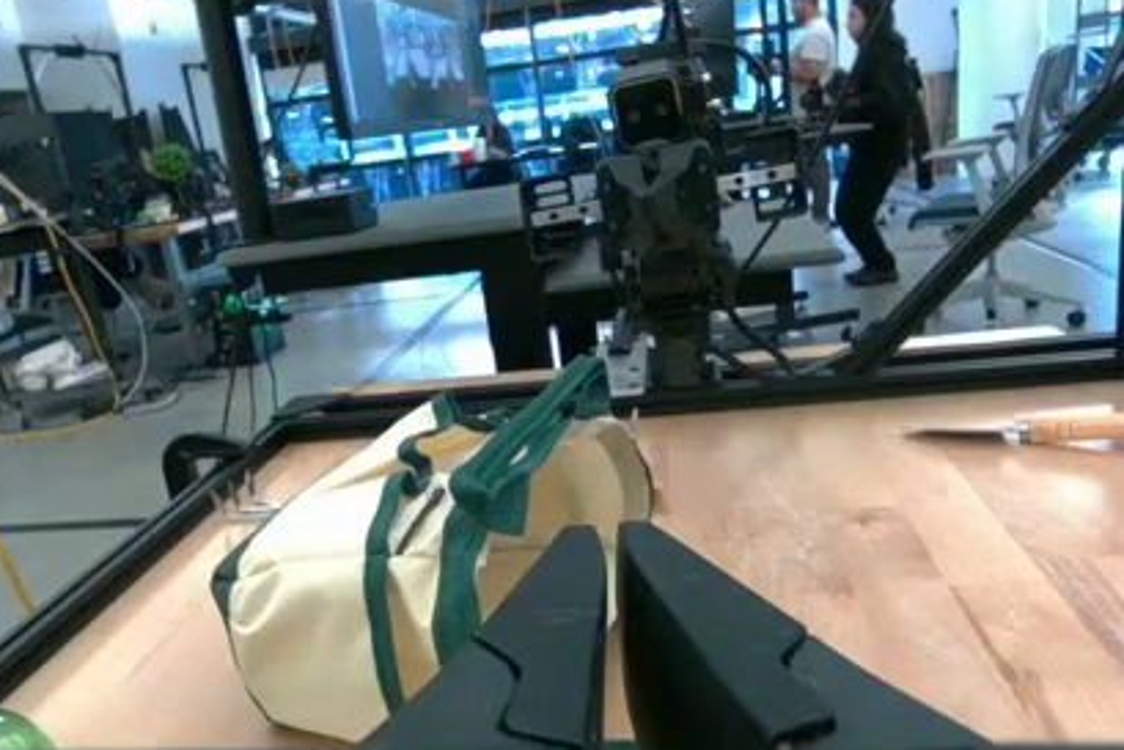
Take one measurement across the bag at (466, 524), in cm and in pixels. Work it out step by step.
Physical size ≈ 19.9 cm
Opposite edges: (241, 668), (621, 427)
Apparent size = sqrt((621 - 241)^2 + (668 - 427)^2) = 450 px
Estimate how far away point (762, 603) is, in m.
0.08
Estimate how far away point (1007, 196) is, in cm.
69.5
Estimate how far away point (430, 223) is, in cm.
114.6
